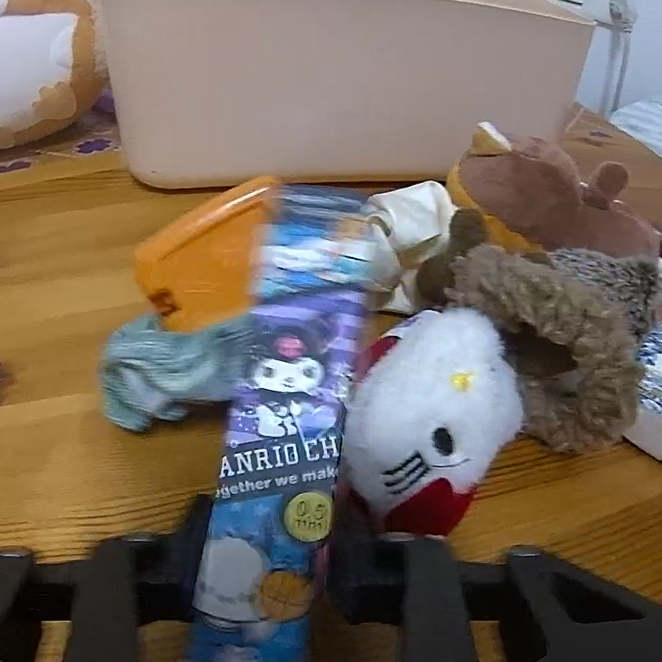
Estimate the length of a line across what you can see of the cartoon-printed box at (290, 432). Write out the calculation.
Real size ≈ 2.1 cm
Edge pixels: (228, 421), (340, 442)
Size in pixels = sqrt((340 - 228)^2 + (442 - 421)^2) = 114 px
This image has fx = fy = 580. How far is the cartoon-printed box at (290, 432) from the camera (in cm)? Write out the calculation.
Distance from the camera = focal length * real size / size in pixels = 580 * 2.1 / 114 = 10.7 cm
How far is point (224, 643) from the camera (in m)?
0.10
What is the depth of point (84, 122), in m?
0.41
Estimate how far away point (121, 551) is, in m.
0.10
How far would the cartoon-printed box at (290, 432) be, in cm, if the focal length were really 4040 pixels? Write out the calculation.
Distance from the camera = focal length * real size / size in pixels = 4040 * 2.1 / 114 = 74.4 cm
